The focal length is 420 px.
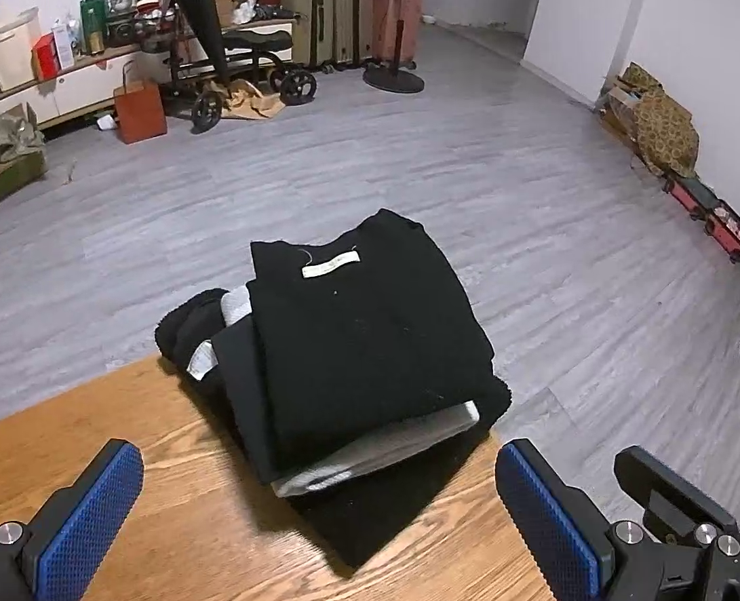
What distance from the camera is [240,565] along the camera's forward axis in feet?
1.34

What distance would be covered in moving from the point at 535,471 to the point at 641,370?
1.47 meters

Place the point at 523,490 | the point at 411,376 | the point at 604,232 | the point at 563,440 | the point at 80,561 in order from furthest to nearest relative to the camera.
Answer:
1. the point at 604,232
2. the point at 563,440
3. the point at 411,376
4. the point at 523,490
5. the point at 80,561

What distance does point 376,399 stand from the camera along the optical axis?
33.8cm

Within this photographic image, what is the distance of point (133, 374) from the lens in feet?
1.78

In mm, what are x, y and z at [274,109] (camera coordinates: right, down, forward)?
(-465, -982, 1935)

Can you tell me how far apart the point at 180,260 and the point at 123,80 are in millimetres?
1251

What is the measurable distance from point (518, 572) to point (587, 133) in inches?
108.74

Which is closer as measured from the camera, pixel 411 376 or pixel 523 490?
pixel 523 490

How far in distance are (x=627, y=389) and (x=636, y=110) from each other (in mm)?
2036

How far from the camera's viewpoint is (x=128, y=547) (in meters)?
0.39

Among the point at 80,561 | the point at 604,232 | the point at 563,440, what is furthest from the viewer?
the point at 604,232

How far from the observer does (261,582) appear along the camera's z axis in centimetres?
40.0

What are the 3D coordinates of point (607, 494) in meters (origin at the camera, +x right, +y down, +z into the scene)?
(0.685, 0.527, 0.941)

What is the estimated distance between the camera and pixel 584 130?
240.0 cm

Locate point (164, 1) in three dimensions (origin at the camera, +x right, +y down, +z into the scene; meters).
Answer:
(-0.836, -1.320, 1.300)

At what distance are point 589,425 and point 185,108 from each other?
226.6 cm

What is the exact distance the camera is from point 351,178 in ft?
5.35

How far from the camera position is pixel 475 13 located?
350.6 cm

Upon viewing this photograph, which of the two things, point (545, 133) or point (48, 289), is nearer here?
point (48, 289)

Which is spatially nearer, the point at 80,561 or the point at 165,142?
the point at 80,561

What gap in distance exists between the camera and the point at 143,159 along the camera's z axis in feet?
5.24

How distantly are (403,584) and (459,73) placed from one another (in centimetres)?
303.5
